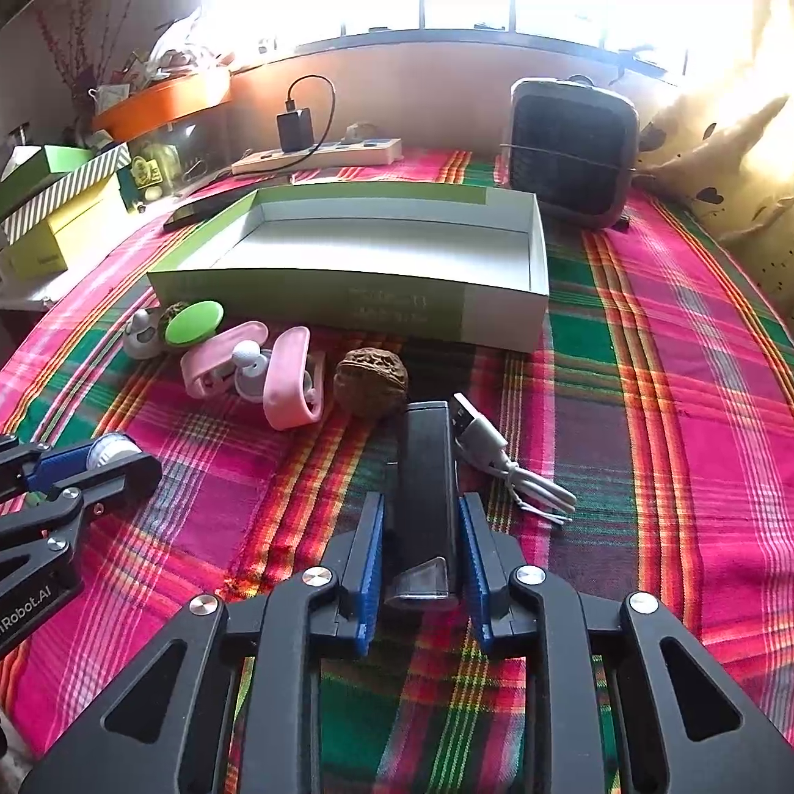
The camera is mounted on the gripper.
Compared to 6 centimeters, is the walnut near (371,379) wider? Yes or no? No.
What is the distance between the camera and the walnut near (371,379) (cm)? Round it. About 14 centimeters.
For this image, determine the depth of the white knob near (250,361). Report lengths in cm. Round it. About 14 centimeters.
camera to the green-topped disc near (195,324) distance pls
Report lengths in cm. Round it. About 16 centimeters.
